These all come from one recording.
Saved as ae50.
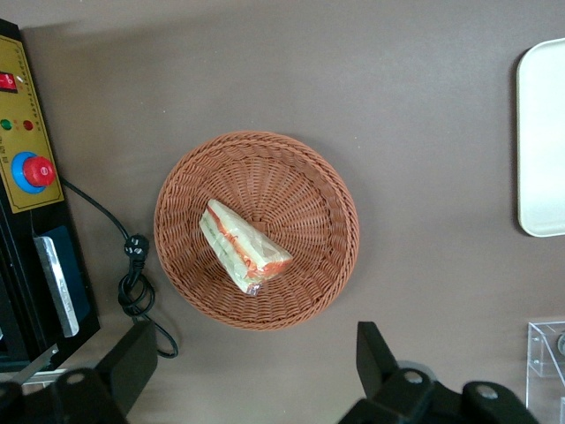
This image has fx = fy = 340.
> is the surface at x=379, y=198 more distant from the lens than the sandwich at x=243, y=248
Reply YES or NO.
YES
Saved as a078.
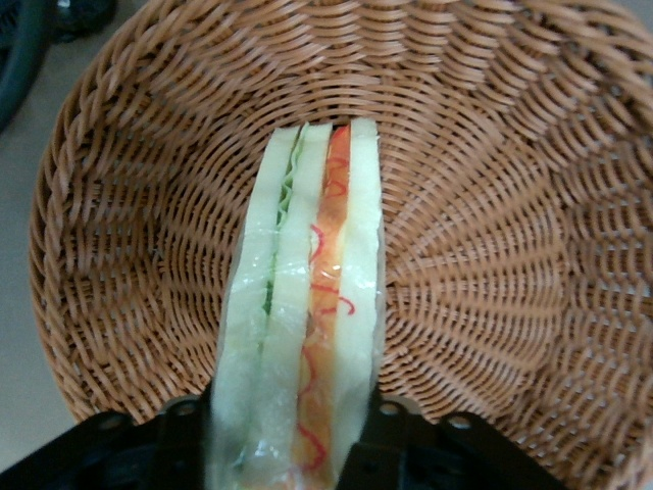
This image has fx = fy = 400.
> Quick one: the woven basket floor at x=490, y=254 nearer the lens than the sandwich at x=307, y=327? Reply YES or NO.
NO
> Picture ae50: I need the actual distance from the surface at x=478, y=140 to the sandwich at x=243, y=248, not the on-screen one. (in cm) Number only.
36.6
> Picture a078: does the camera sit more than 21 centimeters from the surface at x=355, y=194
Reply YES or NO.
NO
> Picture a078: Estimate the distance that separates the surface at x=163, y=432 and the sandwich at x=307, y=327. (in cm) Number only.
4.9
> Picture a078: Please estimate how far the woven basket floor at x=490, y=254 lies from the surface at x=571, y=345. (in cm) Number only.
6.3
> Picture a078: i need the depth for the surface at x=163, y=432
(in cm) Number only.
10.6
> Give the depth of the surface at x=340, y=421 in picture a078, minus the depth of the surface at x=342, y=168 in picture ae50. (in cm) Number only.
-39.7
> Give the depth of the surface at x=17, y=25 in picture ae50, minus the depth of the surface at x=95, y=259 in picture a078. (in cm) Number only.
29.9
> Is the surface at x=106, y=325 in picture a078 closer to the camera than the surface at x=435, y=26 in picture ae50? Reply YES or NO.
YES
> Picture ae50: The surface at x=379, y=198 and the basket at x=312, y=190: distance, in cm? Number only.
10.2
